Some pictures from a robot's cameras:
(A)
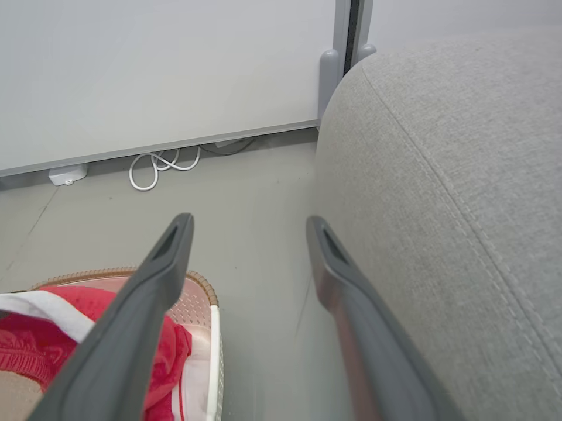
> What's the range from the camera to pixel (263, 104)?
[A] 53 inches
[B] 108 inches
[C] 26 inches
[C] 26 inches
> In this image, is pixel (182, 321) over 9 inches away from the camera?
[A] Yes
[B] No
[A] Yes
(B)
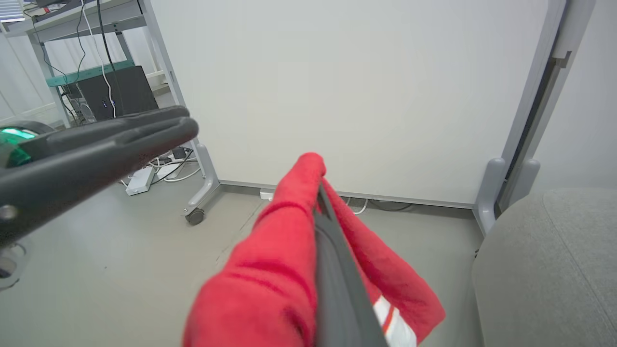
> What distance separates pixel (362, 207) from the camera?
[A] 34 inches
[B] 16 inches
[A] 34 inches
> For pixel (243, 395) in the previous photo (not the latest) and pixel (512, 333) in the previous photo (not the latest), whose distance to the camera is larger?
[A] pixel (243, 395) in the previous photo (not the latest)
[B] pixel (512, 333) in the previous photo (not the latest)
[A] pixel (243, 395) in the previous photo (not the latest)
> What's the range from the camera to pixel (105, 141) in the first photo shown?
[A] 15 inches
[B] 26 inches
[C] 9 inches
[B] 26 inches
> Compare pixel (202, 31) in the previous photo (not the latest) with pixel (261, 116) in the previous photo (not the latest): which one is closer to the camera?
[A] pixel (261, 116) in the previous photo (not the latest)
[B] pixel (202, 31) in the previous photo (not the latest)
[B] pixel (202, 31) in the previous photo (not the latest)
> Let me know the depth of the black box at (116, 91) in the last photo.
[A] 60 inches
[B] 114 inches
[A] 60 inches
